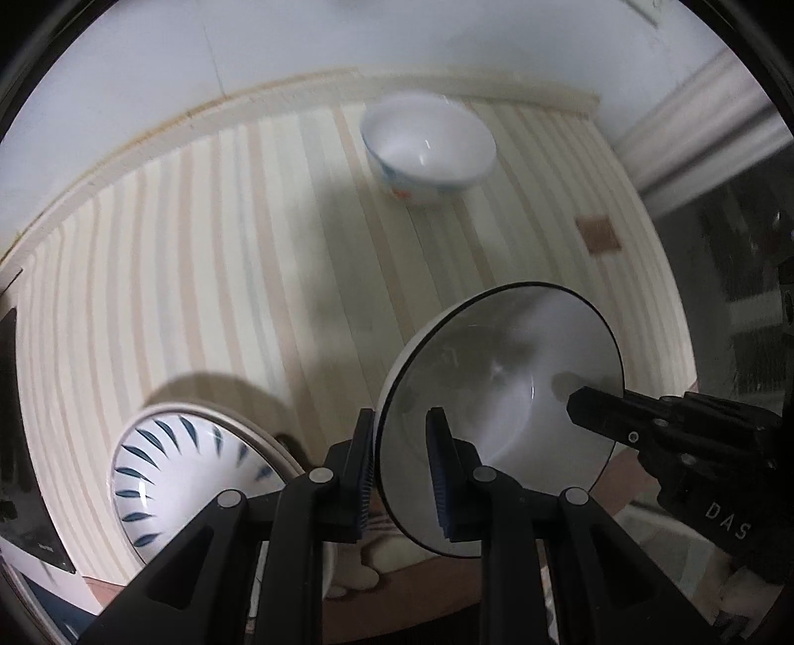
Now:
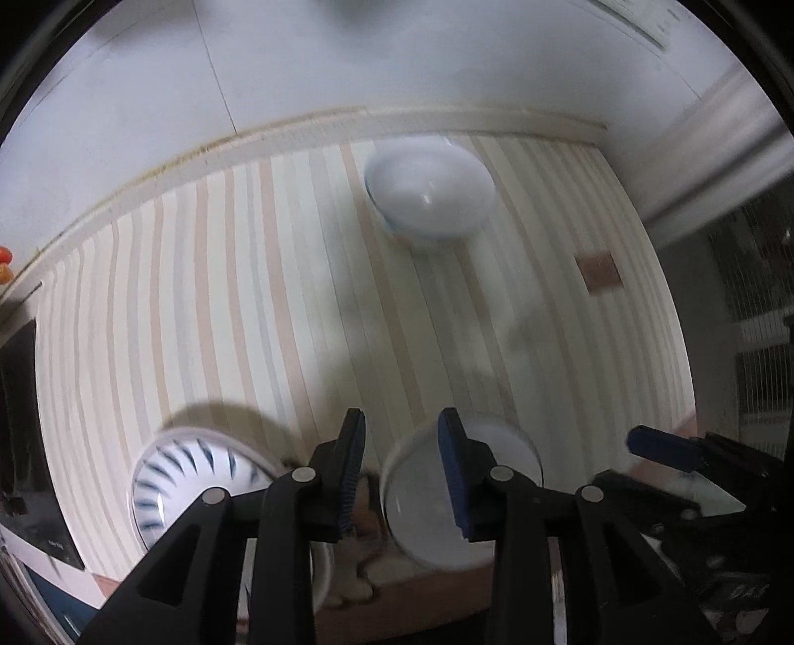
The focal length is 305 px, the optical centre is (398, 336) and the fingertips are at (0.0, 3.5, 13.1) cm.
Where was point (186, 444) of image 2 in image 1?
[167, 421]
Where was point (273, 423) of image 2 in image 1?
[264, 394]
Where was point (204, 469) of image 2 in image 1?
[188, 448]
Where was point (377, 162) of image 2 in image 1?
[373, 116]
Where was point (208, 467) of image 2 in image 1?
[192, 445]
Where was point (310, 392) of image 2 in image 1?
[304, 360]
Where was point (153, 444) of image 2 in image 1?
[132, 426]
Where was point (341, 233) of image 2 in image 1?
[335, 197]
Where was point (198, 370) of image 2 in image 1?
[181, 343]
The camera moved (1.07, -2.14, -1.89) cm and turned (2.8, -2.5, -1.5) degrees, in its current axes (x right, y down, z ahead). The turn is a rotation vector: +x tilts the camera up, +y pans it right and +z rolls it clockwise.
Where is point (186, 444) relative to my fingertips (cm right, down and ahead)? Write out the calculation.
Match in image 1: (167, 421)
Lens distortion: too large to triangulate
Depth by eye ~ 20.4 cm
Right of the camera ~ -18.3 cm
Down from the camera ~ 9.3 cm
From the fingertips = (right, down, depth) - fingertips = (-18.3, 9.3, 20.4) - (0.0, 3.5, 13.1) = (-18.3, 5.8, 7.3) cm
If I closed now, would that point be between the fingertips? no
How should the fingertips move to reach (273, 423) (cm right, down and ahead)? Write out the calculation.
Match in image 1: (264, 394)
Lens distortion: too large to triangulate
Depth by eye ~ 23.7 cm
Right of the camera ~ -10.7 cm
Down from the camera ~ 7.4 cm
From the fingertips = (right, down, depth) - fingertips = (-10.7, 7.4, 23.7) - (0.0, 3.5, 13.1) = (-10.7, 3.9, 10.6) cm
If I closed now, would that point be between the fingertips? no
